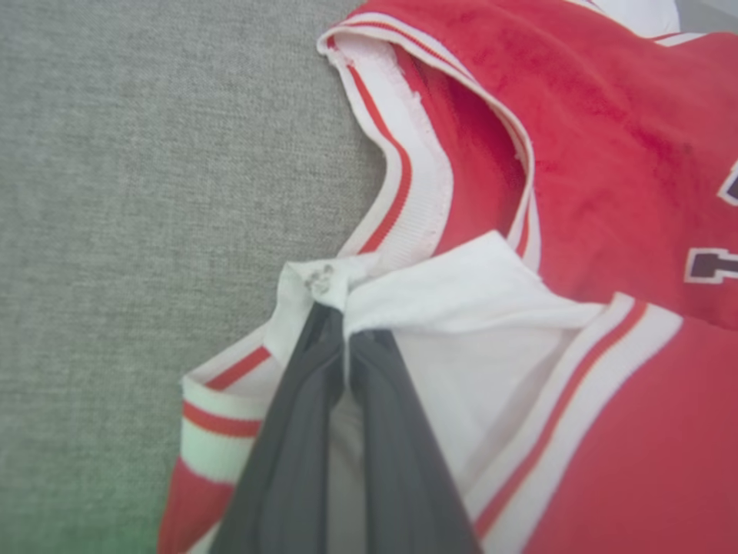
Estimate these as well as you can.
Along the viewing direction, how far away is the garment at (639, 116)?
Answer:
0.146 m.
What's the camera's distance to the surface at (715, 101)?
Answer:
It's 0.152 m away.
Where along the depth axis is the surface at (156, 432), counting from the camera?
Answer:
0.087 m or so.
